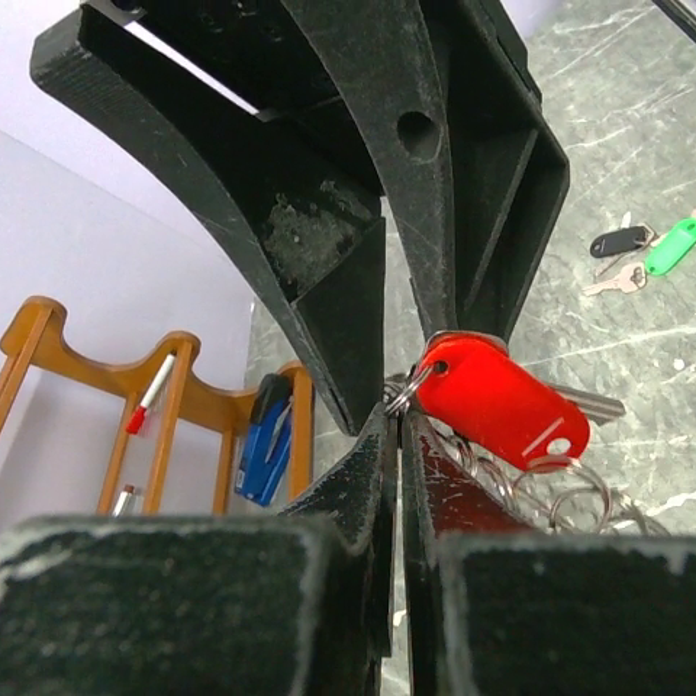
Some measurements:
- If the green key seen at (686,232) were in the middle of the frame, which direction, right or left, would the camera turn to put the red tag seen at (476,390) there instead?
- Left.
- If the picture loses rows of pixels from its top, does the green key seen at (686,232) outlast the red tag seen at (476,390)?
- No.
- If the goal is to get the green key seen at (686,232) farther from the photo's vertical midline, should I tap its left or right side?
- Left.
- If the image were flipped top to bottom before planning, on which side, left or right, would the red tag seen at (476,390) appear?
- Right.
